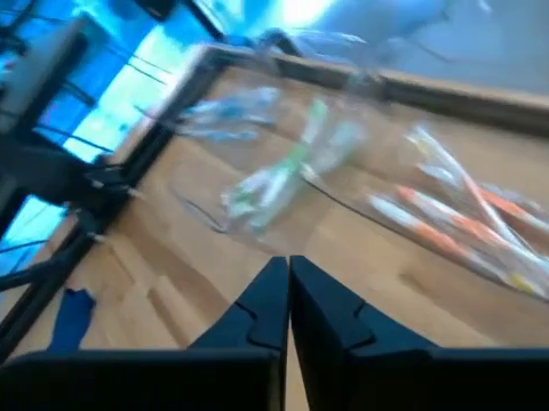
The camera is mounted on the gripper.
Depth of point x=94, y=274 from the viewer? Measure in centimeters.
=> 64.9
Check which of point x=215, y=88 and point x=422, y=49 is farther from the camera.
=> point x=215, y=88
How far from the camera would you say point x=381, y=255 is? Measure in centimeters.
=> 38.3
